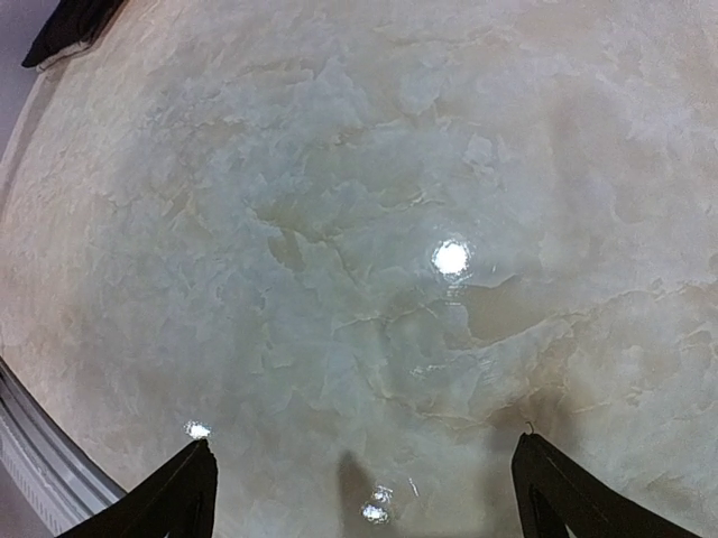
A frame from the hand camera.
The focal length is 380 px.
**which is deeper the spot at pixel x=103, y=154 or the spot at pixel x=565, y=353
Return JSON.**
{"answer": "spot at pixel x=103, y=154"}

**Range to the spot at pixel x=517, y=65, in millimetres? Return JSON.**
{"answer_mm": 181}

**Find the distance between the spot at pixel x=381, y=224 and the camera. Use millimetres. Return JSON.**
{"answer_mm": 189}

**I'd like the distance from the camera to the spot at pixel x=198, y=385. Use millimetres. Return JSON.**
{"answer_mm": 207}

